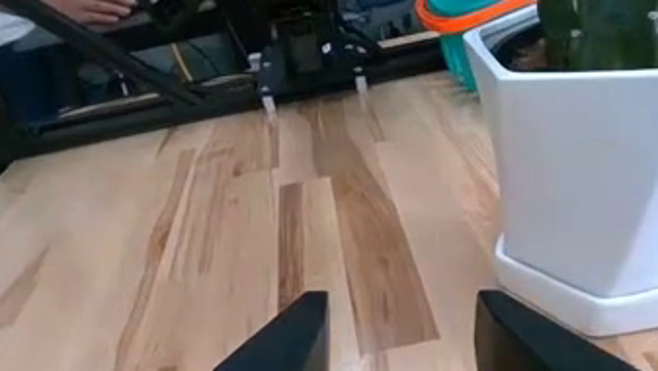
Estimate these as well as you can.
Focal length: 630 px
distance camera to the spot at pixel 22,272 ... 50cm
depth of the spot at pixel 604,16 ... 27cm
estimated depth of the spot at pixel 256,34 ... 70cm
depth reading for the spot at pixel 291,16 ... 71cm
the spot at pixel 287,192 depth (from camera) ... 53cm
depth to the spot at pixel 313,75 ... 74cm
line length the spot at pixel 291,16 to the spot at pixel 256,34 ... 4cm
